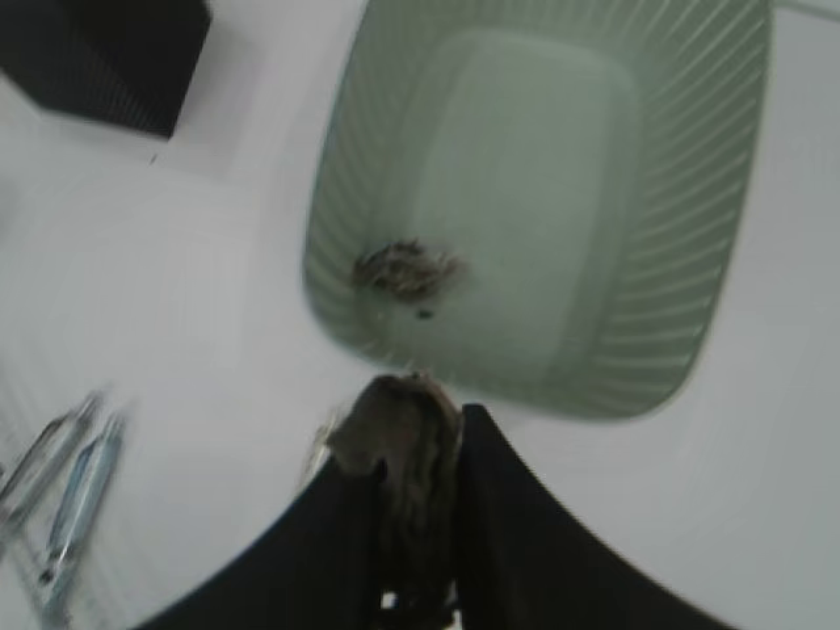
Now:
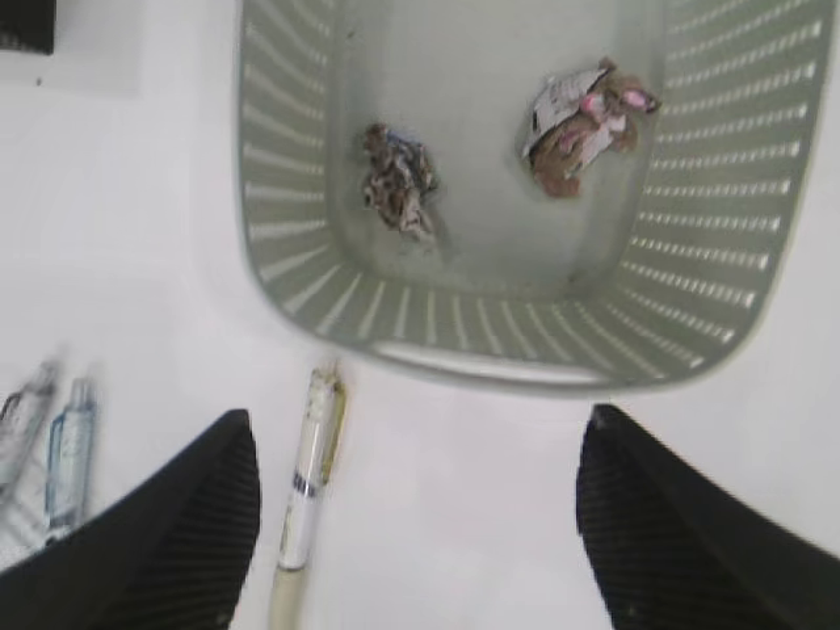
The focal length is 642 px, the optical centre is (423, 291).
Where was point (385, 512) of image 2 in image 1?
hidden
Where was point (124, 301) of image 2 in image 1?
[169, 351]
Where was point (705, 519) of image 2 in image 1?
on the gripper
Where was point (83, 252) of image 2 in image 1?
[145, 307]
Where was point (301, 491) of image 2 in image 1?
hidden
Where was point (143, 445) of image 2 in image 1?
[156, 485]
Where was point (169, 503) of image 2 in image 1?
on the gripper
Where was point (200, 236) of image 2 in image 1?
[245, 304]
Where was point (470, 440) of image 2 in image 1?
hidden
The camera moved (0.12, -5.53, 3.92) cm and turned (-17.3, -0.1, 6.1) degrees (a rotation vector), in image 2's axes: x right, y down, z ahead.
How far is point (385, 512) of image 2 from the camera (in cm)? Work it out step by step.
Match in image 1: hidden, so can't triangulate
Estimated depth: about 27.4 cm
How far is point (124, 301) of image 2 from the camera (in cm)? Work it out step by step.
Match in image 1: (169, 351)
Lens distortion: small
With the camera's turn undone = (169, 351) rotated by (17.3, 0.1, -6.1) degrees = (165, 183)
Disparity in y = 183 - 301 = -118 px
Pixels from centre = 183 - 291 = -108 px
Depth = (focal length * move down - pixels from centre * move ahead) / disparity = (642 * (-5.53) - (-108) * 3.92) / (-118) = (-3550.26 - (-423.36)) / (-118) = -3126.9 / (-118) = 26.5 cm
